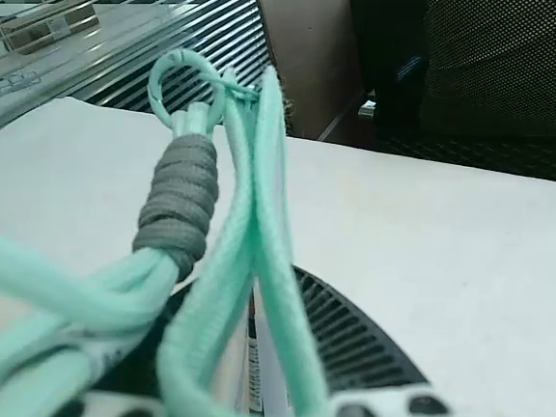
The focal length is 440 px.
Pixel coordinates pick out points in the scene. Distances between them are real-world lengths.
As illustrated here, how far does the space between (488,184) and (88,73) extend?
24.63 inches

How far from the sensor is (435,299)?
29.5 centimetres

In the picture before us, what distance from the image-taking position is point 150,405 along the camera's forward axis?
0.257 feet

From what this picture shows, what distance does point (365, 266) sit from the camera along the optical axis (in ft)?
1.048

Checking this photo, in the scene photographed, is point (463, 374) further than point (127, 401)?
Yes

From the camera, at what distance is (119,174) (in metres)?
0.439

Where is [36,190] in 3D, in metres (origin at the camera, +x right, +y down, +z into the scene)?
(-0.246, -0.018, 0.440)

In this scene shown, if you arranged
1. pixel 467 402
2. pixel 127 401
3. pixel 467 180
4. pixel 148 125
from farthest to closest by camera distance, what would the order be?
pixel 148 125 > pixel 467 180 > pixel 467 402 > pixel 127 401

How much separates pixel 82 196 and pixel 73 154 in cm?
8.2

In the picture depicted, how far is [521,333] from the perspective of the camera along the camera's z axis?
27.3cm

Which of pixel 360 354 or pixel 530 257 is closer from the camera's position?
pixel 360 354

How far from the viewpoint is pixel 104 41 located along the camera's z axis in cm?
75.6

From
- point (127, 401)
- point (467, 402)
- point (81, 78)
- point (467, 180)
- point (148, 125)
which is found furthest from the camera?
point (81, 78)

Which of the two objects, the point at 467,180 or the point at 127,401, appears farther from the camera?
the point at 467,180

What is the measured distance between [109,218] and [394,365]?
1.145 feet

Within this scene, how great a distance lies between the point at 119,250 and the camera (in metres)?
0.363

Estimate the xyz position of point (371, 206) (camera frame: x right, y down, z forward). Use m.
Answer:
(0.076, -0.002, 0.359)

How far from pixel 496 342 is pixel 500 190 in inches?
5.08

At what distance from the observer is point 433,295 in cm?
29.8

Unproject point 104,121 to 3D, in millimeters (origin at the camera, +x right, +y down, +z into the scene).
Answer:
(-210, -106, 524)

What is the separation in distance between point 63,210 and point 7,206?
6.8 centimetres

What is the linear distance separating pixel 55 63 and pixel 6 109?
0.128 m

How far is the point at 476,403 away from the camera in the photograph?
0.248m
